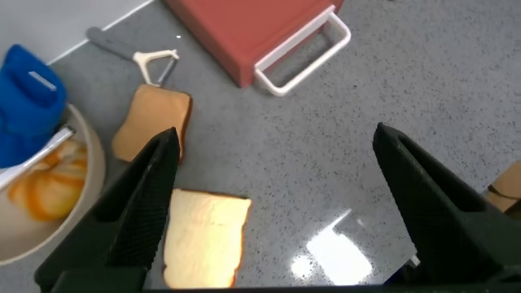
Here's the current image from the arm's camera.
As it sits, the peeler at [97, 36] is 17 mm tall.
